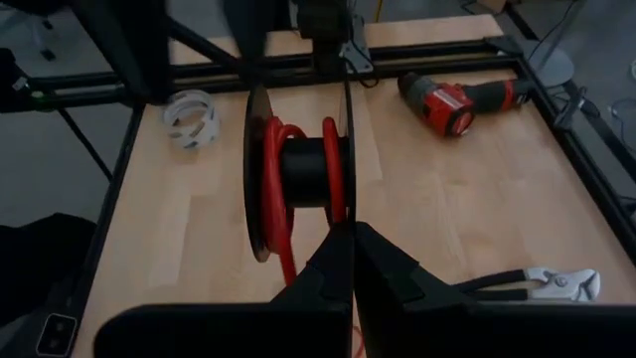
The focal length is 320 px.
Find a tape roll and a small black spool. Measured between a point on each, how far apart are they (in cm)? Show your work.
Tape roll: at (193, 134), depth ≈ 53.2 cm
Small black spool: at (303, 162), depth ≈ 12.1 cm
Gap across the image ≈ 21.5 cm
Depth gap = 53.2 − 12.1 = 41.1 cm
Total distance = √(gap across the image² + depth gap²) = √(21.5² + 41.1²) = 46.4 cm
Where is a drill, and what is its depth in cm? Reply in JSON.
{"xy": [447, 103], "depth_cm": 50.1}
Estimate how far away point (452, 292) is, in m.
0.062
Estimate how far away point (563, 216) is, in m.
0.459
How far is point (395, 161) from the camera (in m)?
0.523
